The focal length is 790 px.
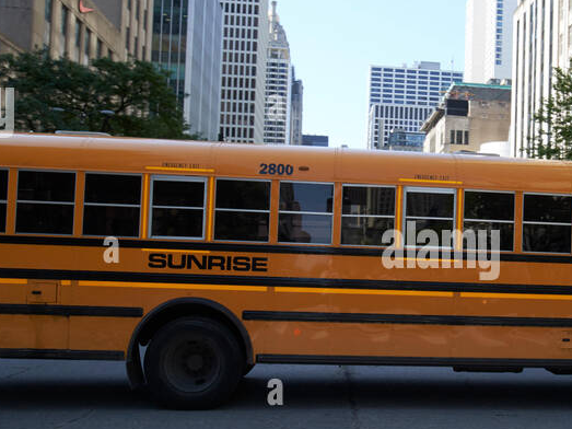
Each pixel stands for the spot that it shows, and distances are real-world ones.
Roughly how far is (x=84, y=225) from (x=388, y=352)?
397cm

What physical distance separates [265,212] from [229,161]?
2.50 feet

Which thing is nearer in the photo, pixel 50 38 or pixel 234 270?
pixel 234 270

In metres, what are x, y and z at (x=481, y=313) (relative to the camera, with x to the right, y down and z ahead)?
(2.43, 1.23, 9.59)

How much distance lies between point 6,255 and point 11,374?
3343 millimetres

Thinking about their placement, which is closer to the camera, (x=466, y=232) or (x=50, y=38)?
(x=466, y=232)

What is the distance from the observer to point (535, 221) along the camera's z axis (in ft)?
31.9

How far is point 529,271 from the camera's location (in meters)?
9.61

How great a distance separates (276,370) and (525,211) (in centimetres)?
545

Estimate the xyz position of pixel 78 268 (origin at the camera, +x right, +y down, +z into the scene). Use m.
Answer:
(-2.42, 0.69, 10.17)

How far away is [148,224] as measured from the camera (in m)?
10.1

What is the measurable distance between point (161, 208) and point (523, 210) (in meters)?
4.46

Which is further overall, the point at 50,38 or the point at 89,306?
the point at 50,38

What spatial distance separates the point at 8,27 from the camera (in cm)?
5598

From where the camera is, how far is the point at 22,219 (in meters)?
10.4

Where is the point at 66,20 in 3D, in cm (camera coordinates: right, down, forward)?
(-1549, -1390, 6444)

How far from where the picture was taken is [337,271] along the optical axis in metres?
9.84

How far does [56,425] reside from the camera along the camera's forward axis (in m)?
8.82

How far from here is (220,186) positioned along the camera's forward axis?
1015 cm

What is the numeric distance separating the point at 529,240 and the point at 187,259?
13.9 feet

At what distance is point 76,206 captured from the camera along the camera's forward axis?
10.3 meters
